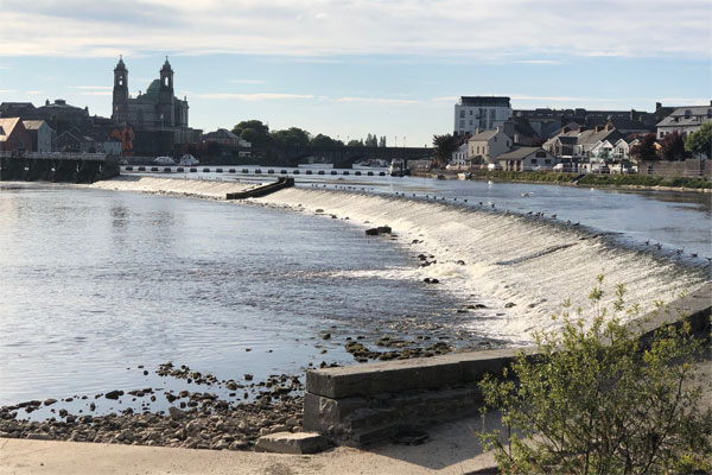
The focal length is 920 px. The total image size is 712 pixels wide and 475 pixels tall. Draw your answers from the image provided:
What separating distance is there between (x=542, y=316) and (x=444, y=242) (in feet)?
70.7

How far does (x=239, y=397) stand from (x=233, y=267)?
21.0 meters

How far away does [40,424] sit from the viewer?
1586 centimetres

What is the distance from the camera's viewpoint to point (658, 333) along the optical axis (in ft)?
32.6

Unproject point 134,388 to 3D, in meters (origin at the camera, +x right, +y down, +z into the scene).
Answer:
(-4.52, 3.09, 18.78)

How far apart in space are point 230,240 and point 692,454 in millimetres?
43175

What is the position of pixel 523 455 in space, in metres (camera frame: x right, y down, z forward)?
(1.67, 2.17, 9.17)

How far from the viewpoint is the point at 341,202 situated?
259 ft

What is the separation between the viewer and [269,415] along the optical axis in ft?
52.4

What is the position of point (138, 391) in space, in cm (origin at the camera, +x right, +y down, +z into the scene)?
(-432, 305, 1828)

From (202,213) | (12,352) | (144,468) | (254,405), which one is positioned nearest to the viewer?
(144,468)

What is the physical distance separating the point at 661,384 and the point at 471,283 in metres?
24.0

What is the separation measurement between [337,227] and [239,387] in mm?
42365

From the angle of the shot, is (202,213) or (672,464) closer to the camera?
(672,464)

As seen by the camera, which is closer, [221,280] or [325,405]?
[325,405]

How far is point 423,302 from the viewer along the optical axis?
2944 centimetres

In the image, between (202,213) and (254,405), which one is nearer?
(254,405)

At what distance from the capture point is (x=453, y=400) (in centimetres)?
1336

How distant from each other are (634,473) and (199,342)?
15.6 m

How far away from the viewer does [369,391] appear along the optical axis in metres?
12.8

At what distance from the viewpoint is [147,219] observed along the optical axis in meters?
67.3

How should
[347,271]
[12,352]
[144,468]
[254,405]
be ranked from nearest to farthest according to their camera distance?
[144,468] → [254,405] → [12,352] → [347,271]

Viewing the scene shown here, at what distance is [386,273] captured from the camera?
119ft
